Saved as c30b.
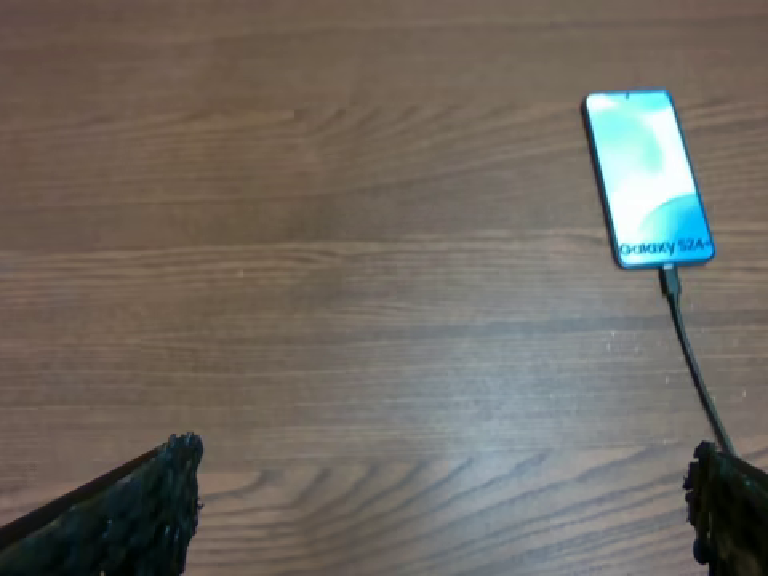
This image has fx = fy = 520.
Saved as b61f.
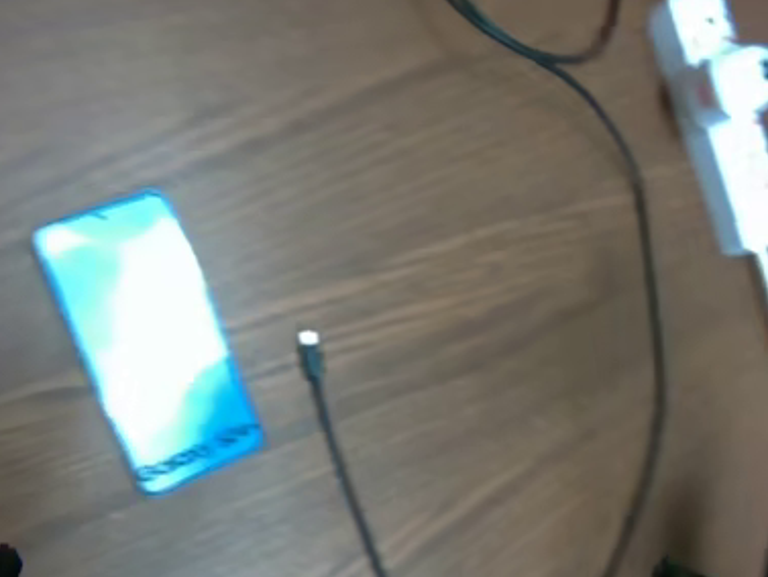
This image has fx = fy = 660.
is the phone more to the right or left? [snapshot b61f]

left

